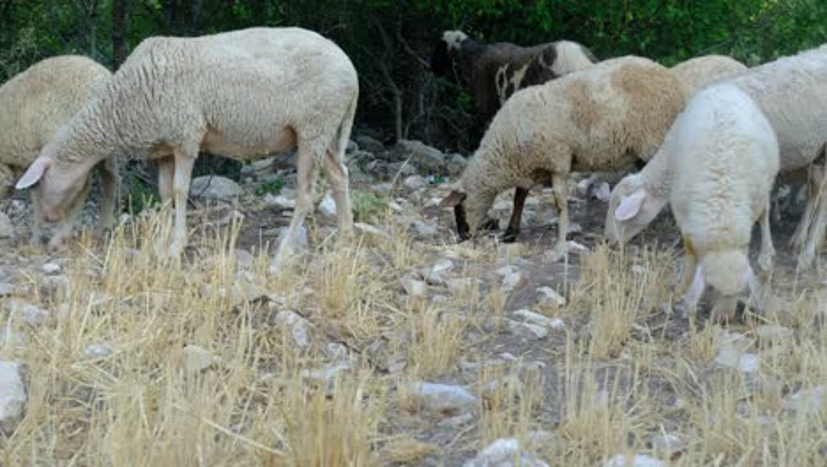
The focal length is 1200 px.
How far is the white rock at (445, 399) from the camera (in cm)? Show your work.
Edges: (404, 394), (477, 401)
True size ≈ 33.4 cm
Size in the image = √((477 − 404)² + (401 − 394)²) = 73 px
Distance from the camera = focal length × true size ÷ size in the image = 1200 × 33.4 ÷ 73 = 549.0 cm
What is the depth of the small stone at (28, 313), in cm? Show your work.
Edges: (8, 304), (47, 320)
True size ≈ 21.8 cm
Size in the image = √((47 − 8)² + (320 − 304)²) = 42 px
Distance from the camera = focal length × true size ÷ size in the image = 1200 × 21.8 ÷ 42 = 622.9 cm
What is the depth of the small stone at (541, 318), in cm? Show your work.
Edges: (514, 311), (563, 326)
True size ≈ 30.2 cm
Size in the image = √((563 − 514)² + (326 − 311)²) = 51 px
Distance from the camera = focal length × true size ÷ size in the image = 1200 × 30.2 ÷ 51 = 710.6 cm
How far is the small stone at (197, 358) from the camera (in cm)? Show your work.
Edges: (183, 358), (215, 358)
True size ≈ 15.0 cm
Size in the image = 215 − 183 = 32 px
Distance from the camera = focal length × true size ÷ size in the image = 1200 × 15.0 ÷ 32 = 562.5 cm
